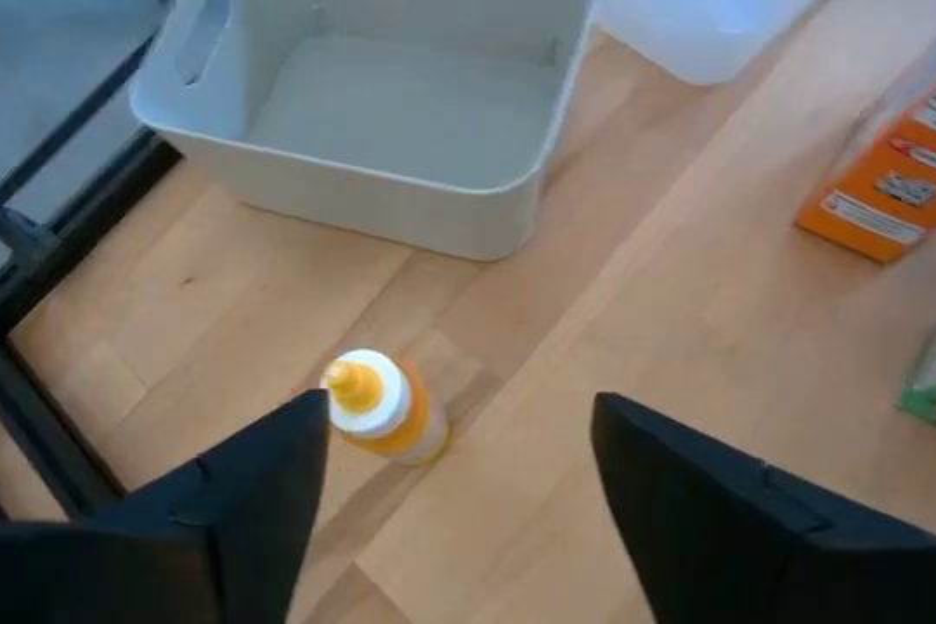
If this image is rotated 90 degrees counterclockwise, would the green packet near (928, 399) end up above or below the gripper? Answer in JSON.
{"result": "above"}
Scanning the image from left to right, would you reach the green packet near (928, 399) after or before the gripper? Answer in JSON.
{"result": "after"}
